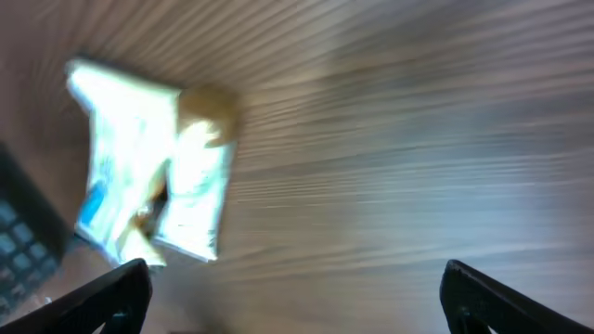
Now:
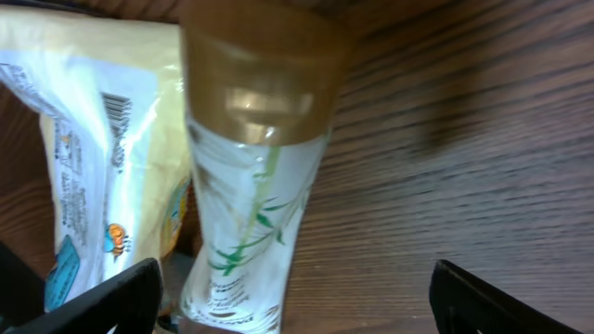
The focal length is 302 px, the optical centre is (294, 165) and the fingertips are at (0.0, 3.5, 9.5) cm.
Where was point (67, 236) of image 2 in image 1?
[99, 180]
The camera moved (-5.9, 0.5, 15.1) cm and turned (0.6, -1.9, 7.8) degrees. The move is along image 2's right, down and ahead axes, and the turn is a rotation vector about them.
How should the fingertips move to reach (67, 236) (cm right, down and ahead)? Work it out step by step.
In image 1: (99, 180)
Lens distortion: small
Without the rotation = (99, 180) rotated by (-0.6, 1.9, -7.8) degrees = (117, 208)
Disparity in x = 117 − 67 = 50 px
Pixels from centre = 117 − 294 = -177 px
Depth = (focal length × move right − pixels from centre × move ahead) / disparity = (302 × (-5.9) − (-177) × 15.1) / 50 = (-1781.8 − (-2672.7)) / 50 = 890.9 / 50 = 17.8 cm
Right of the camera ≈ -13.6 cm
Down from the camera ≈ 4.2 cm
Offset = (right, down, depth) − fingertips = (-13.6, 4.2, 17.8) − (0.0, 3.5, 9.5) = (-13.6, 0.7, 8.3) cm
Would closing now pinch that exact spot? no
